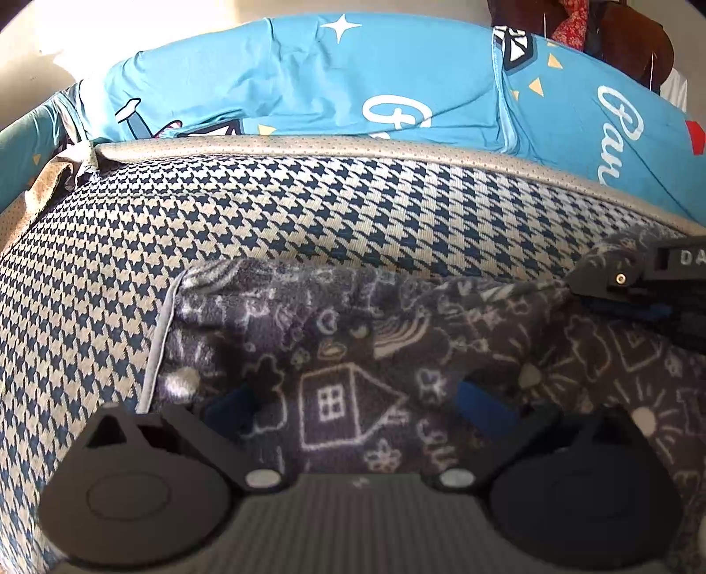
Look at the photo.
**What's the depth to pixel 569,141?**
About 30.1 cm from the camera.

**Say the depth of pixel 255,352.**
16.2 cm from the camera.

**Where along the depth axis is pixel 453,124, counting from the camera?**
Its depth is about 32.1 cm.

**I want the one farther from the camera, pixel 325,312 or pixel 587,179.**
Pixel 587,179 is deeper.

**Measure the straight-line distance from pixel 325,312 to pixel 250,146.**
About 27.5 cm.

**Estimate the distance between the camera and pixel 250,146.**
33.8 cm, roughly.

**camera to pixel 587,421 distance pls**
Estimated at 7.0 cm.

**Distance, pixel 453,124 to pixel 587,179?**
roughly 18.1 cm

